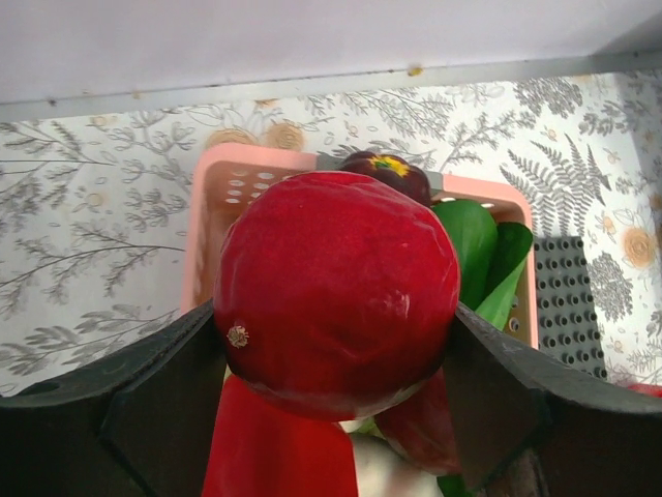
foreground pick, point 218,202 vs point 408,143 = point 218,202
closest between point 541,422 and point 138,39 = point 541,422
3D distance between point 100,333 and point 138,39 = 7.1 inches
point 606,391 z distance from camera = 2.8 inches
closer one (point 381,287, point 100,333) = point 381,287
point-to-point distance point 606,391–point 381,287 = 2.0 inches
